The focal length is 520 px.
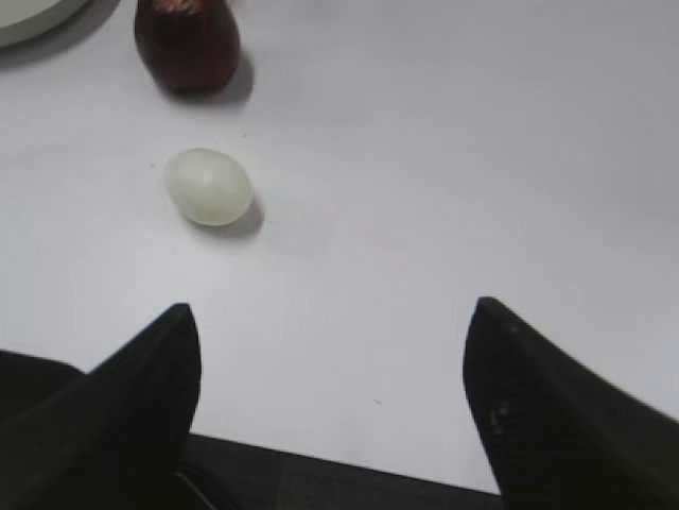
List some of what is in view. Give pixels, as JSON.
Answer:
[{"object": "red fruit", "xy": [188, 44]}]

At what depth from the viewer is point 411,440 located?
0.29m

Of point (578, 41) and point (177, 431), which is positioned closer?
point (177, 431)

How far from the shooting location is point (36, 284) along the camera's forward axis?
13.14 inches

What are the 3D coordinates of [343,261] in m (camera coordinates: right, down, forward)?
(0.001, 0.017, 0.335)

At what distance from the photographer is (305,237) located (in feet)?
1.12

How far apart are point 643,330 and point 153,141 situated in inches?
13.42

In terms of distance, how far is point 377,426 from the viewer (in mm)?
297

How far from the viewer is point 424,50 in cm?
39.6

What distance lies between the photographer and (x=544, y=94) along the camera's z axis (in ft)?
1.25

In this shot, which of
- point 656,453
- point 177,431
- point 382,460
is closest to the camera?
point 656,453

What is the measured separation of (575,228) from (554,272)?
0.114ft

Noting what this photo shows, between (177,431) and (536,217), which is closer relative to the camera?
(177,431)

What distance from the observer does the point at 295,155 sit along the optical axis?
36.3 centimetres

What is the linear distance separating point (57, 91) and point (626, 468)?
1.375 feet

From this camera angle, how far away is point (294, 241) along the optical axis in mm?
340

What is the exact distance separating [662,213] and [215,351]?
0.985ft

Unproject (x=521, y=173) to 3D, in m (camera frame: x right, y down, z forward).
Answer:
(0.123, -0.042, 0.357)
